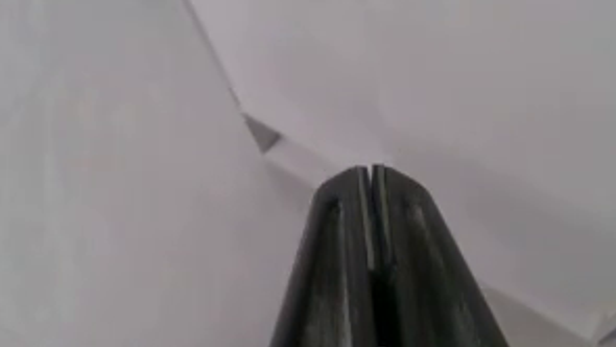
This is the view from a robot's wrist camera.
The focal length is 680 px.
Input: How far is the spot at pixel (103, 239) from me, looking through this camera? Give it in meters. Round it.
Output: Maybe 1.16 meters.
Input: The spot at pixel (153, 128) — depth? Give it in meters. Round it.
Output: Around 1.23 meters.
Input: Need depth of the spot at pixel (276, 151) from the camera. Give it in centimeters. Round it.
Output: Roughly 112 centimeters from the viewpoint.
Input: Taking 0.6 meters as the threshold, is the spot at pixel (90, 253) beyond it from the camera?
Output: yes
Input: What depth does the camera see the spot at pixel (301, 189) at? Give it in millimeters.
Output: 1099 millimeters from the camera.
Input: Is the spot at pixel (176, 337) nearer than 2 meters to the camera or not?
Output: yes
